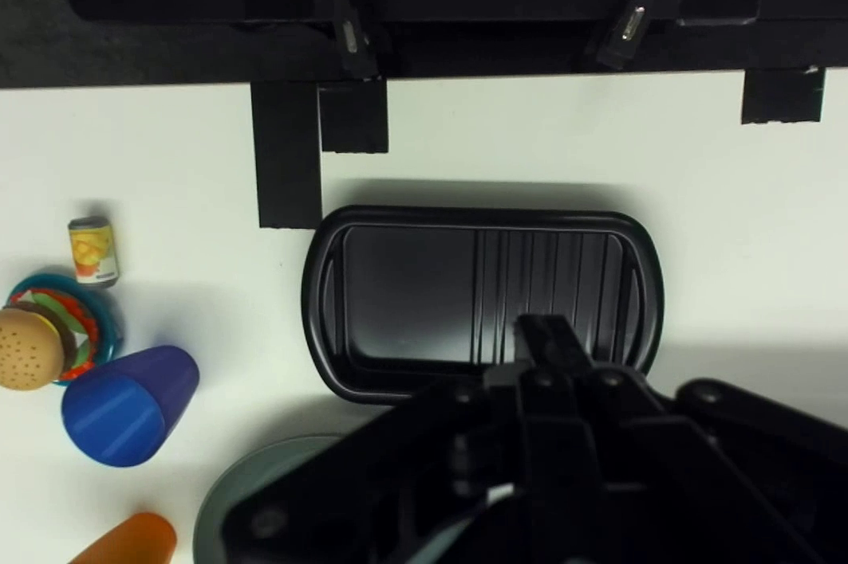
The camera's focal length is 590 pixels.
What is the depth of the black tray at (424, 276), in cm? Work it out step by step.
True size ≈ 26.1 cm
Edges: (302, 305), (663, 305)
Size in the image = 663 − 302 = 361 px
Distance = focal length × true size ÷ size in the image = 590 × 26.1 ÷ 361 = 42.7 cm
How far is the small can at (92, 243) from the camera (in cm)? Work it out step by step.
True size ≈ 5.5 cm
Edges: (88, 216), (99, 286)
Size in the image = √((99 − 88)² + (286 − 216)²) = 71 px
Distance = focal length × true size ÷ size in the image = 590 × 5.5 ÷ 71 = 45.7 cm
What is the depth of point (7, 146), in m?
0.46
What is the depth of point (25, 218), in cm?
47.8
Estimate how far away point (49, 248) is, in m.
0.48
